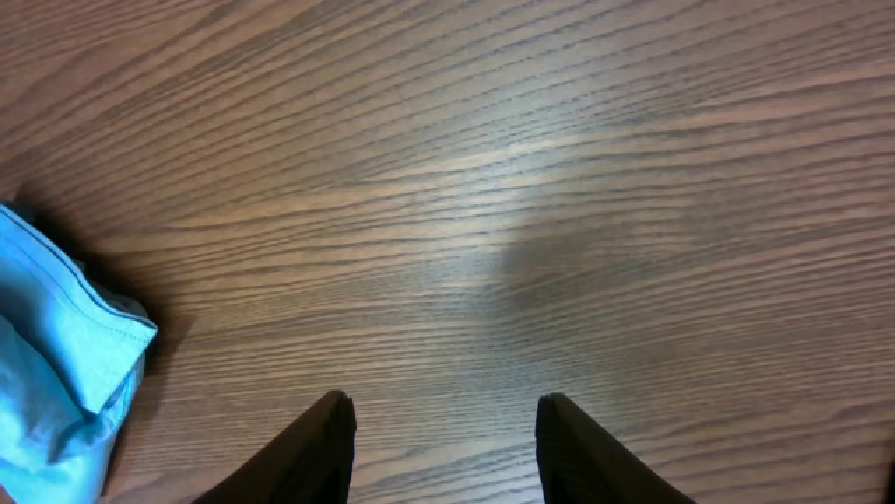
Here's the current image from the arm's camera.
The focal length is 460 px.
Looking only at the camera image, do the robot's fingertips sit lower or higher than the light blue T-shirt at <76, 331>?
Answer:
lower
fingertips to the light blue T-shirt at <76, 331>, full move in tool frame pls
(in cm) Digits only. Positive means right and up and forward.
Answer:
[-23.2, -9.2, 16.2]
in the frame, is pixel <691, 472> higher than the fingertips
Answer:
nope
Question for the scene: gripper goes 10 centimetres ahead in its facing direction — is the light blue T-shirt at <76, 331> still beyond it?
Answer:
yep
